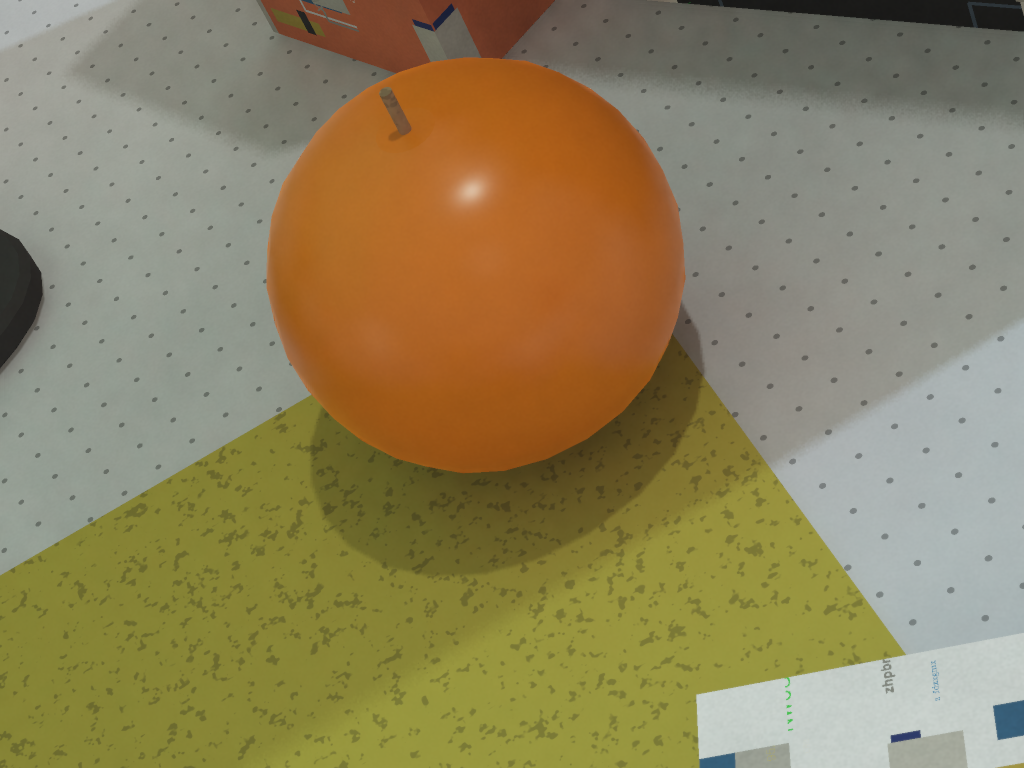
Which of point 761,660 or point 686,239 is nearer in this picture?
point 761,660

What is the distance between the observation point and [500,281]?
0.454m

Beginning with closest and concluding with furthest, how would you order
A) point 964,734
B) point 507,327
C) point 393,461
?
point 964,734 < point 507,327 < point 393,461

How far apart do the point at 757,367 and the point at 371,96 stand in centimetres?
9.6

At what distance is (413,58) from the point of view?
594mm

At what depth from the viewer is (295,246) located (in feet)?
1.550

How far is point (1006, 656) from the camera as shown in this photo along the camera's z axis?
1.348 feet

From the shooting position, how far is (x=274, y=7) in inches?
24.55

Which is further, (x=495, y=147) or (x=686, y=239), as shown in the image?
(x=686, y=239)

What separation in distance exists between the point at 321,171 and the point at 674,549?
3.92 inches

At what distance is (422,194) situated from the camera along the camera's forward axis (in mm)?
458

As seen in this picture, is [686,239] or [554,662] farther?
[686,239]

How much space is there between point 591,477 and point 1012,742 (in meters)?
0.126

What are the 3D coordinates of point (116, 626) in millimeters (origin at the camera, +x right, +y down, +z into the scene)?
(-83, 51, 519)

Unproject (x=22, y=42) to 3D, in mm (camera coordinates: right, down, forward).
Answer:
(-132, -92, 673)

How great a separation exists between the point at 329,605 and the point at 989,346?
0.141m

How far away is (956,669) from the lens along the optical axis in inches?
16.24

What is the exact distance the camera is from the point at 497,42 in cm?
59.4

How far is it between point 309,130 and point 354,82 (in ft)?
0.057

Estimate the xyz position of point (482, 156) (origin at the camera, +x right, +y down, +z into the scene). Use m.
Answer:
(-0.005, -0.042, 0.460)

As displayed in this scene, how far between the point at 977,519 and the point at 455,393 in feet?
0.328

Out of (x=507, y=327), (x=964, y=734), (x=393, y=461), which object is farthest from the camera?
(x=393, y=461)

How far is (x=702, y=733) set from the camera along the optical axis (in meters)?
0.422
